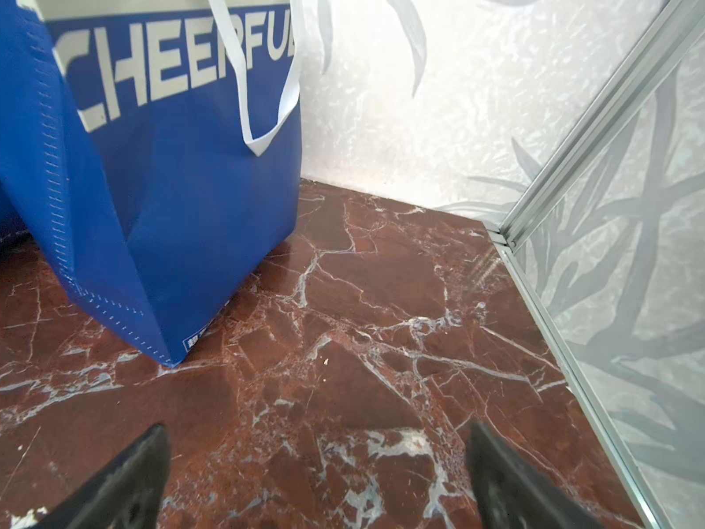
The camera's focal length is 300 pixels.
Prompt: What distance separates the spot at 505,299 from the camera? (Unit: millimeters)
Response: 390

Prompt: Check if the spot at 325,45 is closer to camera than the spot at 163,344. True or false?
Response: false

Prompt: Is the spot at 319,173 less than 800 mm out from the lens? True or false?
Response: true

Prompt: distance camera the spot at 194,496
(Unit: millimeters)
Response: 166

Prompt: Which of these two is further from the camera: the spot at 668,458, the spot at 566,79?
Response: spot at 566,79

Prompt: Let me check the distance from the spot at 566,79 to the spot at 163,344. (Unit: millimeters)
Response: 547

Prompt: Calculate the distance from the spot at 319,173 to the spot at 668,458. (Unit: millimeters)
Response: 504

